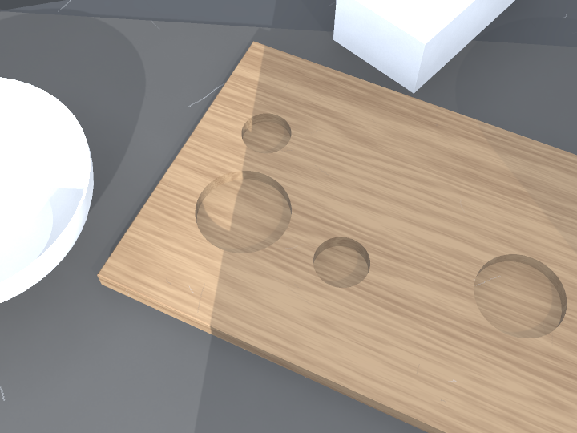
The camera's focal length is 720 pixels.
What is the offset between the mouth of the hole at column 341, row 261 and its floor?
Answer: 0.3in
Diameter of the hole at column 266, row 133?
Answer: 0.9in
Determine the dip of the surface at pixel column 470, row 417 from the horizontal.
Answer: 0°
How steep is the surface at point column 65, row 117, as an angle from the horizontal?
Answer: 83°
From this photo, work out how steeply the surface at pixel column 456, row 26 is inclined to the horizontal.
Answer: 90°
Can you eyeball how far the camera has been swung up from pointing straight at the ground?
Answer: 31°
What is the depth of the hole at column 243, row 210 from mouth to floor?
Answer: 0.3in
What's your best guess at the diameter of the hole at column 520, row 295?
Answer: 1.4in
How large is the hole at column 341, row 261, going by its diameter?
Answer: 0.9in
